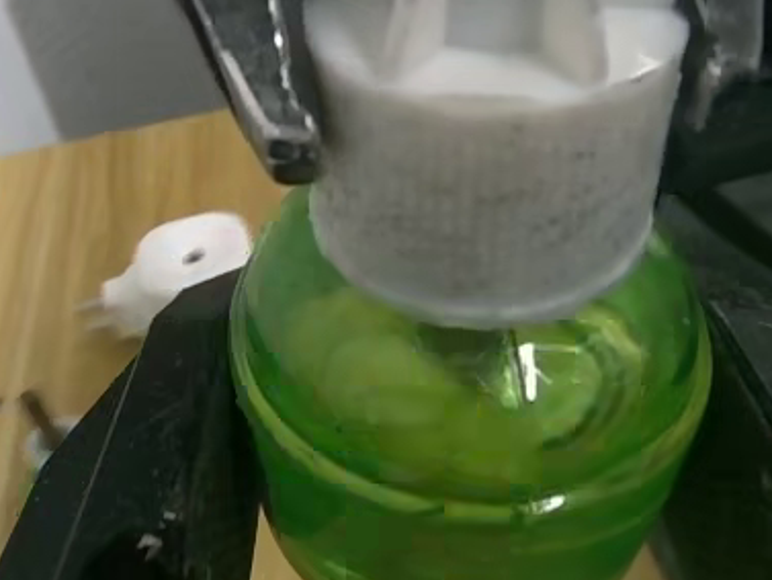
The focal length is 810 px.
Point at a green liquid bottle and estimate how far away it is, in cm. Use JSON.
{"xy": [472, 482], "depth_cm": 6.0}
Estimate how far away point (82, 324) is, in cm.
39.3
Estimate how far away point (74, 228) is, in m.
0.459
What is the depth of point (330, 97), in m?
0.055
